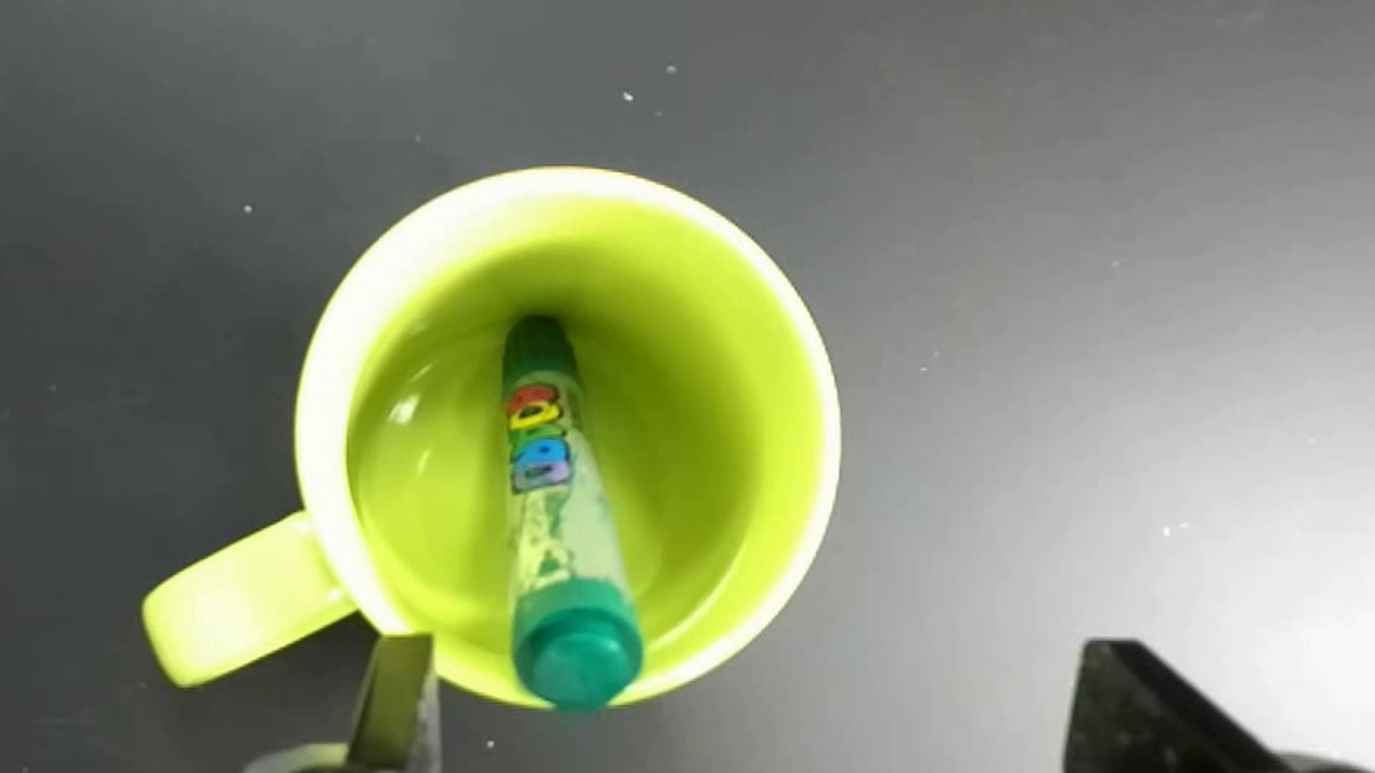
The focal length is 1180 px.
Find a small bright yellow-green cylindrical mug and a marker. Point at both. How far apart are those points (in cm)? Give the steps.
Small bright yellow-green cylindrical mug: at (586, 245), depth ≈ 20.6 cm
Marker: at (572, 599), depth ≈ 16.8 cm
Gap across the image ≈ 6.0 cm
Depth gap = 20.6 − 16.8 = 3.8 cm
Distance = √(gap across the image² + depth gap²) = √(6.0² + 3.8²) = 7.1 cm
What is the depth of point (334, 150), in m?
0.28
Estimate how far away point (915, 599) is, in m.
0.29
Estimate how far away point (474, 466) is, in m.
0.27
